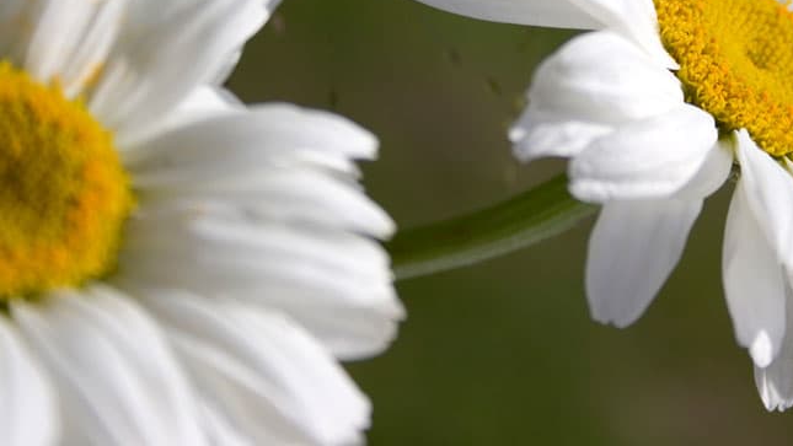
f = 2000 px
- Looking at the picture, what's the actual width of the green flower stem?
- 0.005 meters.
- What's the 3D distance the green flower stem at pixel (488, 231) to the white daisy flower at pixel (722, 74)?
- 0.032 meters.
